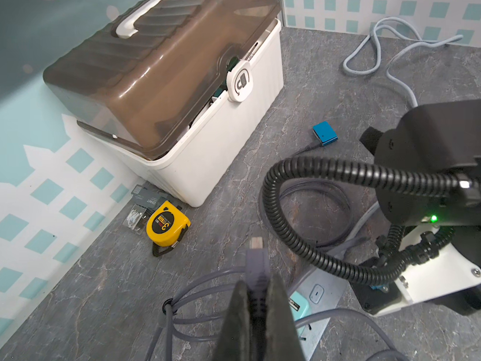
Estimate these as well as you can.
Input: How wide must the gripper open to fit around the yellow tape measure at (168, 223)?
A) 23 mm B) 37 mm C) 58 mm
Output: C) 58 mm
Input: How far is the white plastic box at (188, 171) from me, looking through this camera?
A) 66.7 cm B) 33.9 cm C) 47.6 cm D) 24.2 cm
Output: B) 33.9 cm
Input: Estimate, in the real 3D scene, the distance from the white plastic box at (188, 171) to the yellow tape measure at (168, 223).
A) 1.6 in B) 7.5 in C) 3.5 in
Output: C) 3.5 in
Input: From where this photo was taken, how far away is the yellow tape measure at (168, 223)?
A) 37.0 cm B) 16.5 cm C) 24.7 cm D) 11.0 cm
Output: A) 37.0 cm
